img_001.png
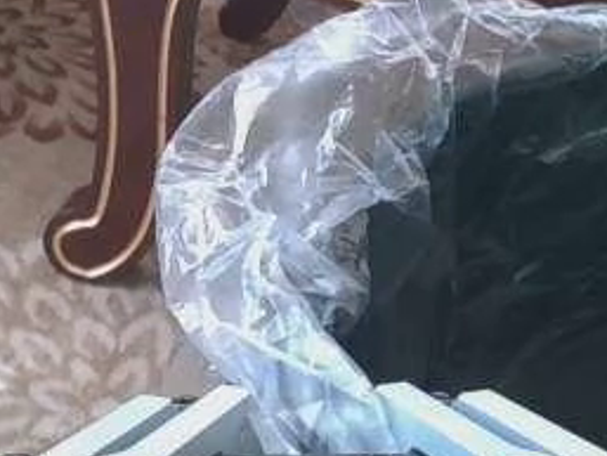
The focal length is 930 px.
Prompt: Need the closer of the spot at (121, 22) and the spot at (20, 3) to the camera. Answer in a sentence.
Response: Measured from the camera, the closer of the spot at (121, 22) and the spot at (20, 3) is the spot at (121, 22).

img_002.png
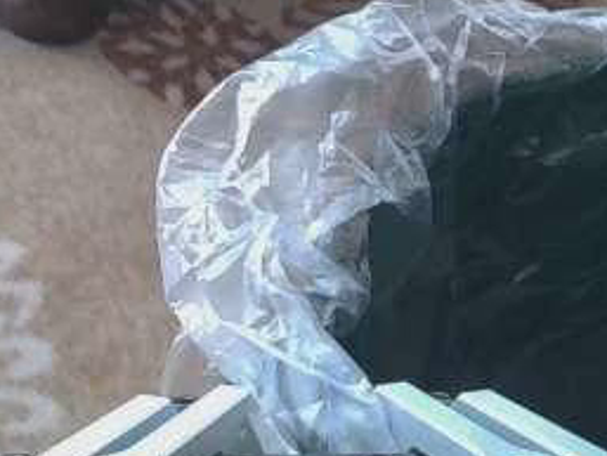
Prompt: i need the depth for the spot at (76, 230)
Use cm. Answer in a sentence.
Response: The distance from the camera to the spot at (76, 230) is 70.1 centimetres.

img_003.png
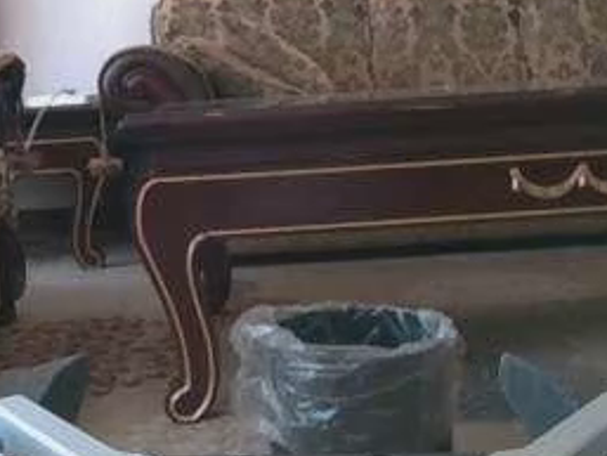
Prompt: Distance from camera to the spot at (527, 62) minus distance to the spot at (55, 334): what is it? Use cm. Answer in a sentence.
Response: Behind the spot at (55, 334), at a greater camera distance, sits the spot at (527, 62), by 113.9 centimetres.

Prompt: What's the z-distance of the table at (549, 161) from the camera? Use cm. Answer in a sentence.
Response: The table at (549, 161) lies at roughly 150.5 centimetres from the camera.

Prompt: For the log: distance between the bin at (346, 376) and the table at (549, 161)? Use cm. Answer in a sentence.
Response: The real-world distance between the bin at (346, 376) and the table at (549, 161) is approximately 68.3 centimetres.

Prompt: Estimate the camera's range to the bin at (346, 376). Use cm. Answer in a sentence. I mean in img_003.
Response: The estimated depth of the bin at (346, 376) from the camera is 97.6 centimetres.

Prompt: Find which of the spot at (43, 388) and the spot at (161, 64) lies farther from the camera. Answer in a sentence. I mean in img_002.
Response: From the camera's viewpoint, the farther of the spot at (43, 388) and the spot at (161, 64) is the spot at (161, 64).

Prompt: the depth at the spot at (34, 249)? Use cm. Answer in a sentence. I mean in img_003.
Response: The spot at (34, 249) has a depth from the camera of 315.6 centimetres.

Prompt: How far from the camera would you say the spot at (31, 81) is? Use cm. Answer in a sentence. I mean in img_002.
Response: The distance between the lens and the spot at (31, 81) is 81.4 centimetres.

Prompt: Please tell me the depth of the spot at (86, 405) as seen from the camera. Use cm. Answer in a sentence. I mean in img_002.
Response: The distance from the camera to the spot at (86, 405) is 59.3 centimetres.

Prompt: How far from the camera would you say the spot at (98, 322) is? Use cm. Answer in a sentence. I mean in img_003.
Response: Relative to the camera, the spot at (98, 322) sits at a depth of 218.1 centimetres.

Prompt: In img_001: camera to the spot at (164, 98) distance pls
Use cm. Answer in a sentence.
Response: Measured from the camera, the spot at (164, 98) is 71.1 centimetres away.

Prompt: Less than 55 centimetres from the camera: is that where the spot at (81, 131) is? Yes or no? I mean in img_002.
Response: No

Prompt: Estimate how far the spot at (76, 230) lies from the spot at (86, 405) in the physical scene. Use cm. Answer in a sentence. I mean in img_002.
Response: As the crow flies, the spot at (86, 405) to the spot at (76, 230) is 15.8 centimetres.

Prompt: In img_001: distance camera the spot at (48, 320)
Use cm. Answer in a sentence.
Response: Looking through the camera, the spot at (48, 320) is about 74.3 centimetres away.

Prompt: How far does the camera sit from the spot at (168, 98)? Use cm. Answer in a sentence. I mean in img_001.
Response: From the lens, the spot at (168, 98) is about 71.4 centimetres away.

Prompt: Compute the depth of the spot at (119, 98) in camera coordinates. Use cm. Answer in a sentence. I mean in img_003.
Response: The spot at (119, 98) appears at a camera distance of 259.6 centimetres.

